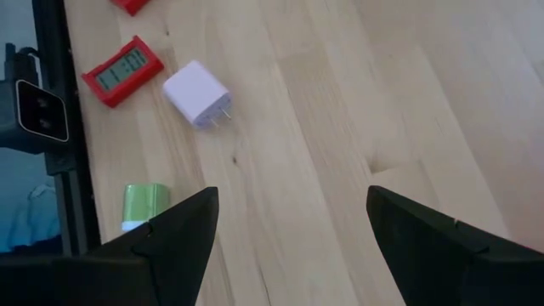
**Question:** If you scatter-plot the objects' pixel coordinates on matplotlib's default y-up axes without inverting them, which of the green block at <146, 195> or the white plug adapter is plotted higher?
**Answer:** The green block

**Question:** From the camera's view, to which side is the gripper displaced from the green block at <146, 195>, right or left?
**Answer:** Right

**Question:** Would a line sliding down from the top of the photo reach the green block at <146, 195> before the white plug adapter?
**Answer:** No

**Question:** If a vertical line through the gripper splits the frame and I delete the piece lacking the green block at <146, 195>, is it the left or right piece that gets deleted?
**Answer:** Right

